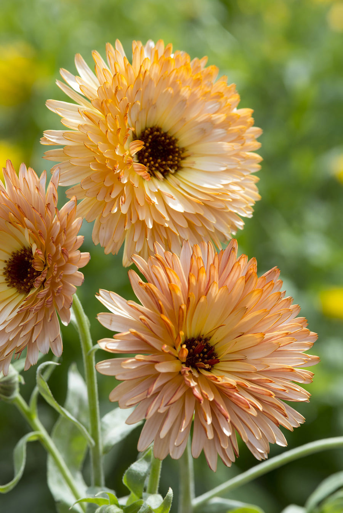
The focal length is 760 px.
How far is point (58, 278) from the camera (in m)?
0.190
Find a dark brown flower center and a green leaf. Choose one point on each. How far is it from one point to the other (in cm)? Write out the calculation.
Dark brown flower center: pixel (159, 152), depth ≈ 24.2 cm
Green leaf: pixel (55, 403), depth ≈ 19.7 cm
Difference across the image ≈ 7.7 cm
Depth difference = 24.2 - 19.7 = 4.5 cm
Straight-line distance = √(difference across the image² + depth difference²) = √(7.7² + 4.5²) = 8.9 cm
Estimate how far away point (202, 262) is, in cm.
19.4
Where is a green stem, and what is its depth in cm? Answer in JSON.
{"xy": [91, 392], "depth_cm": 20.7}
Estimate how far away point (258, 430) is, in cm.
18.8
